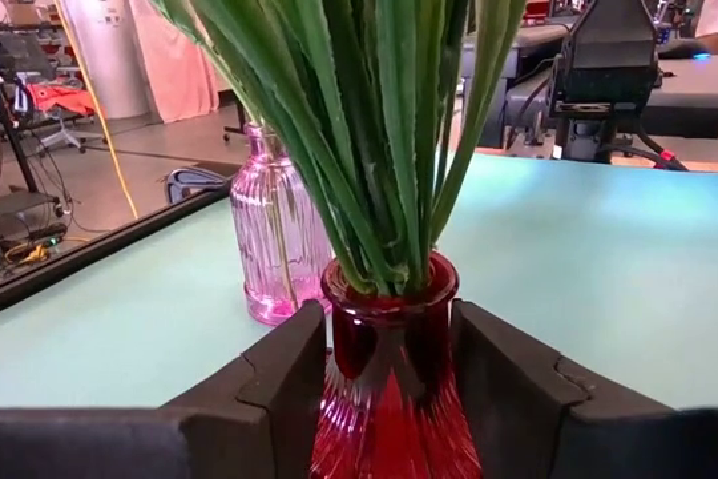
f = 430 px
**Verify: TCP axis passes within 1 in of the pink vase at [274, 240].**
No

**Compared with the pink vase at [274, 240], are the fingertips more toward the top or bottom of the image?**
Bottom

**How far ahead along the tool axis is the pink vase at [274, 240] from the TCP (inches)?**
6 in

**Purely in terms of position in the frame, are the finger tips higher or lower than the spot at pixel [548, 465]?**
Higher

